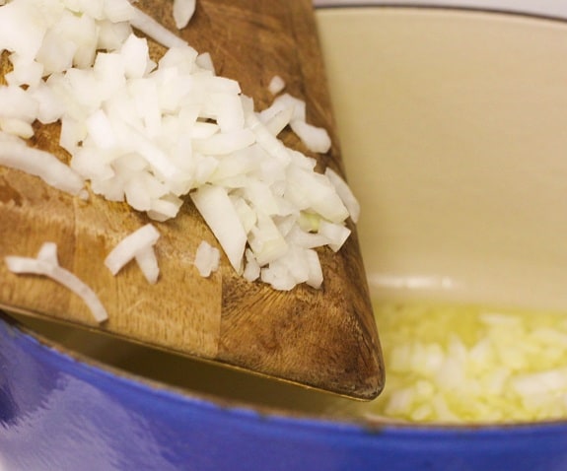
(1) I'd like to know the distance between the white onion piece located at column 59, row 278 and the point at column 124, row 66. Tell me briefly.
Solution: Roughly 7.7 cm in a straight line.
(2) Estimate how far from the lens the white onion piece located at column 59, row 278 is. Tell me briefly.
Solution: About 33.2 cm.
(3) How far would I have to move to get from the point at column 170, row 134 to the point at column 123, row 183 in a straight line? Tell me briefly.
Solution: Close to 2.1 cm.
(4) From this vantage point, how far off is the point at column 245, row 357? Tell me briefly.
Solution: The depth is 36.3 cm.
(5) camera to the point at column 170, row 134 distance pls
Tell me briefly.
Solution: I'd estimate 36.5 cm.
